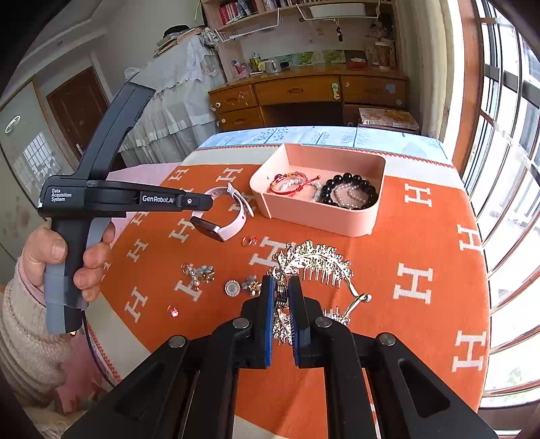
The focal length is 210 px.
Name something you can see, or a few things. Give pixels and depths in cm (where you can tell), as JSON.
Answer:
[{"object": "pink box", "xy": [321, 220], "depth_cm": 24.7}, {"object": "gold hair comb ornament", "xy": [314, 257], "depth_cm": 13.8}, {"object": "red stud", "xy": [174, 312], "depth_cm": 22.5}, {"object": "round brooch", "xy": [232, 288], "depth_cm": 23.4}, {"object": "orange blanket", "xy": [422, 236], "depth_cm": 21.8}, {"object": "watch", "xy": [233, 230]}]

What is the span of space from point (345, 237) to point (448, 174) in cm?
25.6

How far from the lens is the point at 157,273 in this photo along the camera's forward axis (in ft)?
0.92

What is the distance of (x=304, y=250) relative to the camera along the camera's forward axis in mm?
139

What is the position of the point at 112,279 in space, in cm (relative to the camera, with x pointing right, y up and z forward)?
(-32.2, -9.1, 29.5)

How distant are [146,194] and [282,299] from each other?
0.12m

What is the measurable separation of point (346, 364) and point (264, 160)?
402mm

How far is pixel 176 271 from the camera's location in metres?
0.27

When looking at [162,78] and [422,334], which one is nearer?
[422,334]

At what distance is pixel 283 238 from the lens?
267 mm

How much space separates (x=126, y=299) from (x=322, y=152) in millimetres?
405

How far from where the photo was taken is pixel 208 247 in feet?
0.94

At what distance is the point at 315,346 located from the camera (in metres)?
0.07

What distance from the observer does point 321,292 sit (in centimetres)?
21.0

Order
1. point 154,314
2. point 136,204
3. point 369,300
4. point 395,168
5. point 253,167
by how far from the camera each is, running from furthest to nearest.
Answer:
point 253,167
point 395,168
point 154,314
point 369,300
point 136,204

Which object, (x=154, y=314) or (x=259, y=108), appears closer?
(x=154, y=314)

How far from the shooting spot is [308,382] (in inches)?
6.03

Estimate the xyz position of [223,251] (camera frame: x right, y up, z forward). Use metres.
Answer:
(-0.076, -0.026, 0.276)
